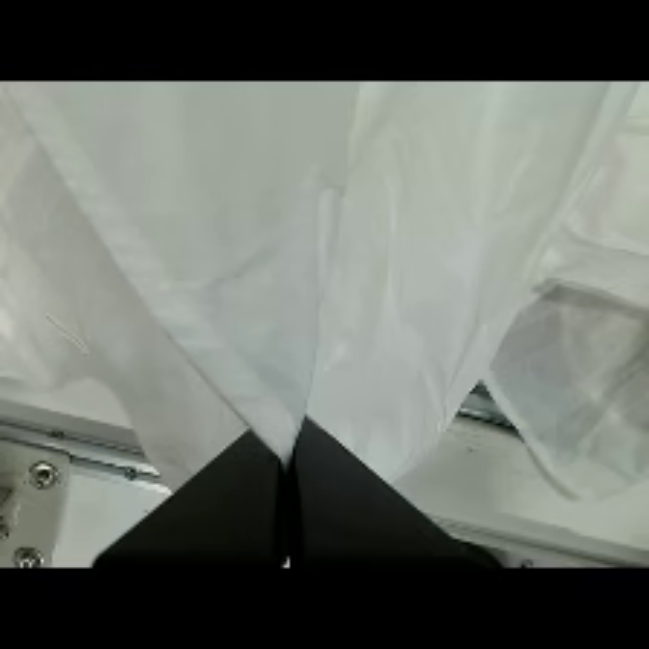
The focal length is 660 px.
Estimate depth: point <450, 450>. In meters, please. 0.477 m
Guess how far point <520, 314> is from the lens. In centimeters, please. 44.4 cm
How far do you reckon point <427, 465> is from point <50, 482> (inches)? 10.8 in
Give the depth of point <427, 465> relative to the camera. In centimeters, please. 48.1 cm
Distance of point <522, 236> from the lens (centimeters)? 37.6 cm
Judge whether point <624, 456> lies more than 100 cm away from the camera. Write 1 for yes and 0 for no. 0
